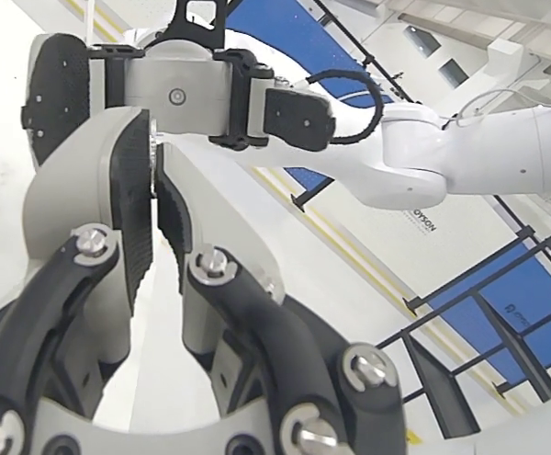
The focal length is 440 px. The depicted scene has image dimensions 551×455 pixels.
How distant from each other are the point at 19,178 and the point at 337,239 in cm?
426.2

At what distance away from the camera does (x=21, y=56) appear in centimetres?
49.4

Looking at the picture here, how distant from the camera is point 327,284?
368.2 centimetres

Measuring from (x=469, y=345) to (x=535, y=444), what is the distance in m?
5.307

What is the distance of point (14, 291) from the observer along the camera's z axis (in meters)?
0.304

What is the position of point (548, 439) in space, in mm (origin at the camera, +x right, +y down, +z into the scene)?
(191, 149, 375)

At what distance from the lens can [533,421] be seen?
40.1cm

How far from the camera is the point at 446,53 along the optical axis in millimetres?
6809

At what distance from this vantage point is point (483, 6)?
7092 millimetres

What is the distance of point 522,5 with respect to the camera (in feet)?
21.853

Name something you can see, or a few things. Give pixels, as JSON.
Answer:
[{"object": "key", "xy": [154, 137]}]

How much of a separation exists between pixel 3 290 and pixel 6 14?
17.74 inches

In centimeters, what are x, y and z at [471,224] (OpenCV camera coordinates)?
(175.3, -4.8, 452.6)

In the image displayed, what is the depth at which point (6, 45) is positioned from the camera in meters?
0.480
